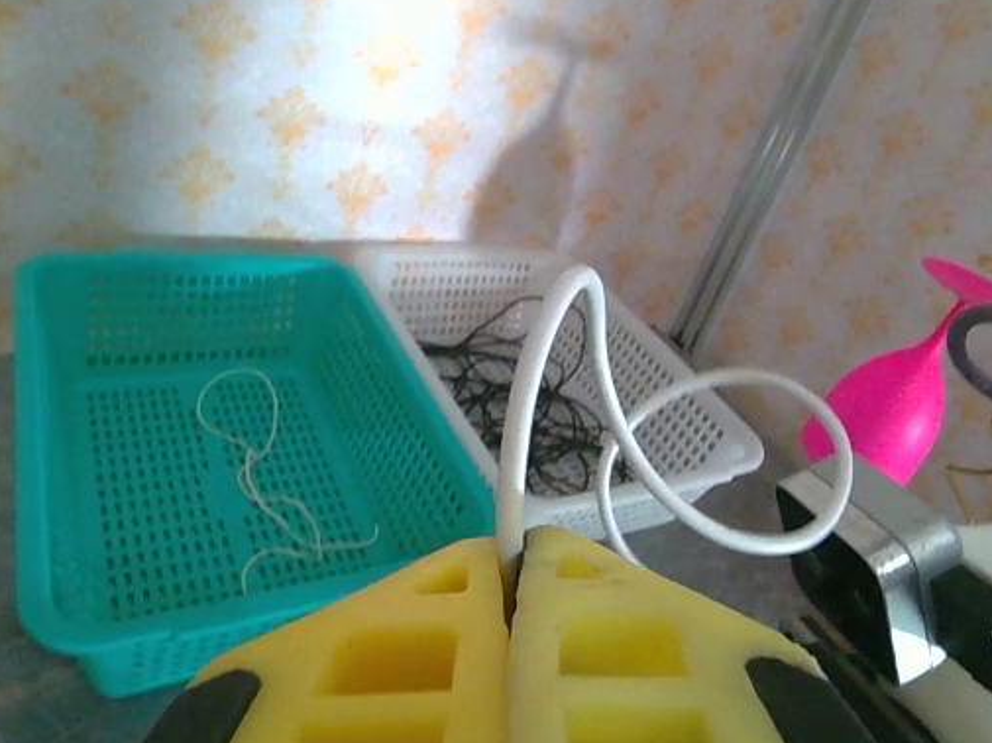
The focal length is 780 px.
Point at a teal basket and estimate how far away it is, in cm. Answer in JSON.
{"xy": [142, 531], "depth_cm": 51.9}
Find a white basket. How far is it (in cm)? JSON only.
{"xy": [439, 291], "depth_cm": 79.7}
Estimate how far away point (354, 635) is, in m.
0.07
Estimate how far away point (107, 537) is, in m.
0.51
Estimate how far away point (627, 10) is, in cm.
74.9
